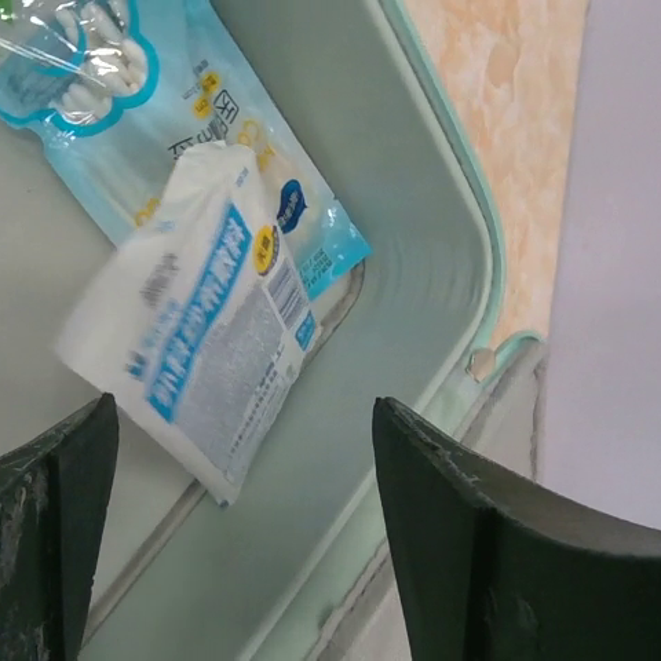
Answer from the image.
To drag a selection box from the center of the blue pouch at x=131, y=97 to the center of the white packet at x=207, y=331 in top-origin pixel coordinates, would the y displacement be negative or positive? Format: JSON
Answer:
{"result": "positive"}
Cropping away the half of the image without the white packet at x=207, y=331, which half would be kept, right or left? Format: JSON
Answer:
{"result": "left"}
